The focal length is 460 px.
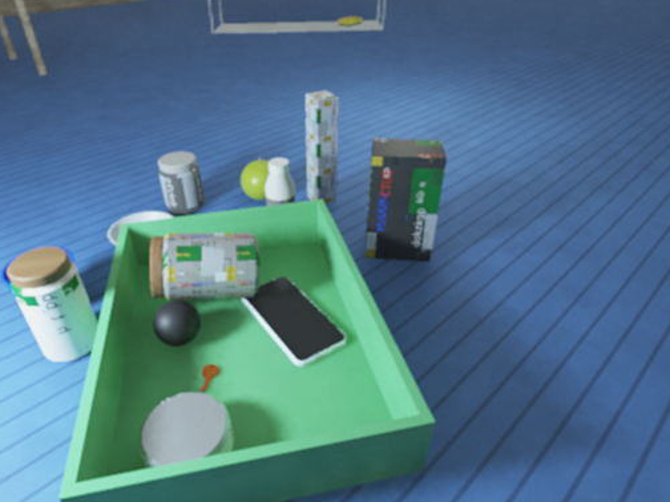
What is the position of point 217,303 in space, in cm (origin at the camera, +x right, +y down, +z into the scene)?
(-16.1, 7.2, 61.7)

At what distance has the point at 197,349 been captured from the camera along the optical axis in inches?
21.56

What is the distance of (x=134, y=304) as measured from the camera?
610 mm

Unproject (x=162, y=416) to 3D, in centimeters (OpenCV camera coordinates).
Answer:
(-16.6, 15.9, 43.2)

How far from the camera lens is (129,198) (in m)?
0.86

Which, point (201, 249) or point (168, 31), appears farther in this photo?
point (168, 31)

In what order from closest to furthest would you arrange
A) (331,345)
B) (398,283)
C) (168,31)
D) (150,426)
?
1. (150,426)
2. (331,345)
3. (398,283)
4. (168,31)

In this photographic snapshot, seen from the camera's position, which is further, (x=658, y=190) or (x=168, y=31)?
(x=168, y=31)

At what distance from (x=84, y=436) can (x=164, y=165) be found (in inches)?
19.51

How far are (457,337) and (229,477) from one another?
327 millimetres

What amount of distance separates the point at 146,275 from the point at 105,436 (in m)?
0.28

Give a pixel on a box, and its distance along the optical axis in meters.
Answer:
(404,198), 0.649 meters

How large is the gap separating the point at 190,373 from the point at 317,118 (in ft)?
1.46

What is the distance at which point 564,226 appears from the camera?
79.7 centimetres

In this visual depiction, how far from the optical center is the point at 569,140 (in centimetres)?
110.9

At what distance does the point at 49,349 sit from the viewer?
512 millimetres

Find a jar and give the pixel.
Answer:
[53, 302]

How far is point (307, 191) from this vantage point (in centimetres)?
86.2

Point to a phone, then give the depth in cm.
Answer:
[294, 322], 58.0 cm

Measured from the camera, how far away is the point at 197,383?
1.665ft

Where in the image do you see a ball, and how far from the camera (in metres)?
(177, 323), 0.519 metres
